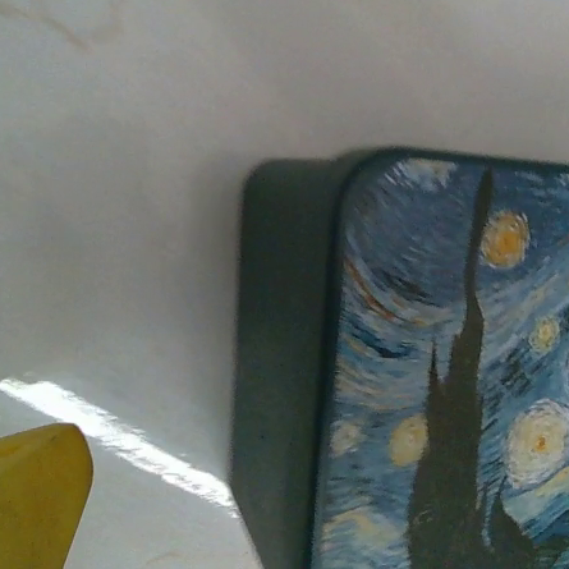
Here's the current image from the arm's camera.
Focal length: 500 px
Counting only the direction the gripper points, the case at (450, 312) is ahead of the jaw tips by 2.1cm.
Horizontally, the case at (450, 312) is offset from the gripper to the right.
